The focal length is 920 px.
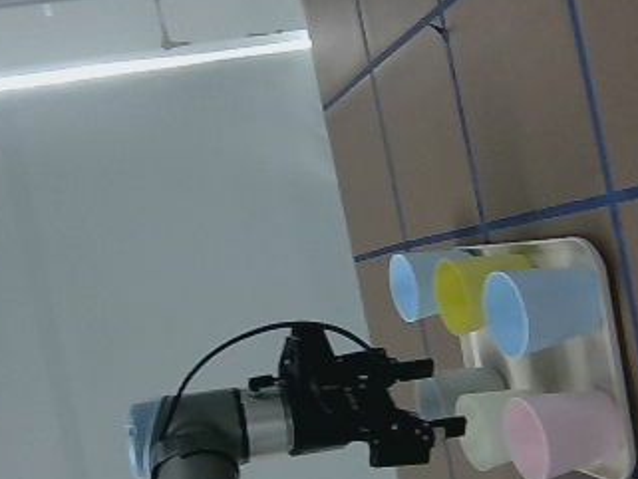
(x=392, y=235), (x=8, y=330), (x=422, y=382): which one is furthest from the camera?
(x=8, y=330)

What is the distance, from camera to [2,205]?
1548mm

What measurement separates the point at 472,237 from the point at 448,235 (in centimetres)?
6.9

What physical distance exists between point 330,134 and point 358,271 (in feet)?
0.723

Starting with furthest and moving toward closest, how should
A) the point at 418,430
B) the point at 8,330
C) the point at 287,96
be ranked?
1. the point at 287,96
2. the point at 8,330
3. the point at 418,430

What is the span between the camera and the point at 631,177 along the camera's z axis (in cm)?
73.4

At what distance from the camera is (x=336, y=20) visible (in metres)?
1.328

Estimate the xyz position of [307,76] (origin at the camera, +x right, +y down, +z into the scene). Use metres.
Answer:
(-0.022, -0.293, 1.680)

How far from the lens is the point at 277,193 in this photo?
5.446 feet

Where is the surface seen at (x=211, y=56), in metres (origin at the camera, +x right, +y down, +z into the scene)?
(-0.188, -0.320, 1.630)

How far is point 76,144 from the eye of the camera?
1.581m

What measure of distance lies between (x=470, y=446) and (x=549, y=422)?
146 mm

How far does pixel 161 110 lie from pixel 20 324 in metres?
0.443

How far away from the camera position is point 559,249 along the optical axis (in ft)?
2.783

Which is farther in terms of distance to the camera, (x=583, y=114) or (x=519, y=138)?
(x=519, y=138)

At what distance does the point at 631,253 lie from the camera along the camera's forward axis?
0.751 meters

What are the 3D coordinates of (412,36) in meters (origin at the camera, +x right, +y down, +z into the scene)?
(0.109, -0.236, 1.092)

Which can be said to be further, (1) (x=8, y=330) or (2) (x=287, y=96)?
(2) (x=287, y=96)

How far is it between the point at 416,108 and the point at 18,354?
837 millimetres

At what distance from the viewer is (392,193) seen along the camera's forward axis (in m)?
1.247

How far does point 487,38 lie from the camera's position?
3.015 feet

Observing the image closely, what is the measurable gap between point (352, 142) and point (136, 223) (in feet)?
1.473

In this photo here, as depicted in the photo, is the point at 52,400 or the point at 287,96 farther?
the point at 287,96
